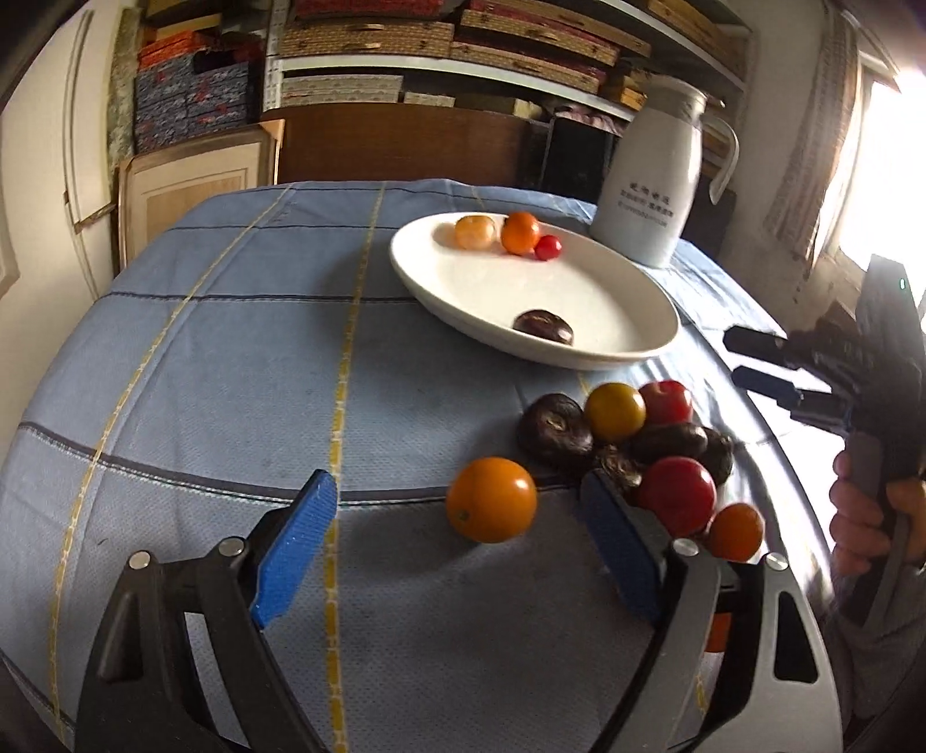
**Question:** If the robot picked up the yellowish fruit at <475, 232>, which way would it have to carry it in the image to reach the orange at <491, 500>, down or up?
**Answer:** down

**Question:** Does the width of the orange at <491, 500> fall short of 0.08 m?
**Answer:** Yes.

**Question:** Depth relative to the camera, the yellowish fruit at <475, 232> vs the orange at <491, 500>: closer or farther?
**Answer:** farther

